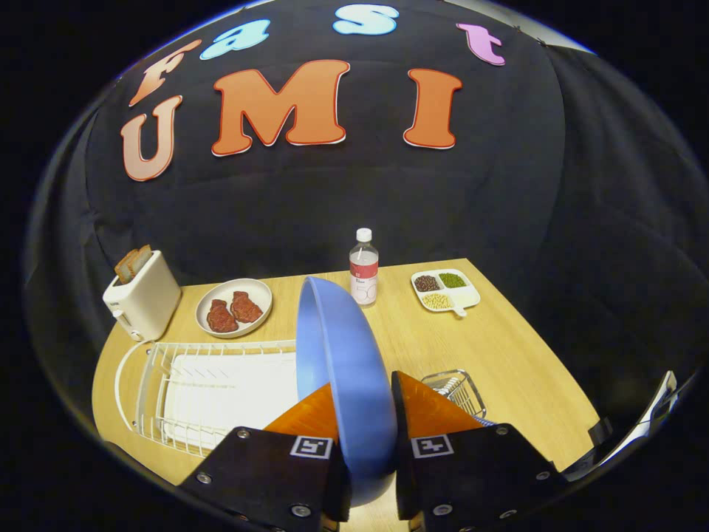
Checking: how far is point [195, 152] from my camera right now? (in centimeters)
47.8

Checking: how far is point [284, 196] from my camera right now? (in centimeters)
59.7

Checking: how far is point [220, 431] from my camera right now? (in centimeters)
24.5

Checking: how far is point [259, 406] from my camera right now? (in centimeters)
30.1

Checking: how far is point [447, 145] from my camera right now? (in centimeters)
54.8

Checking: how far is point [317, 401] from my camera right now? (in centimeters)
9.8

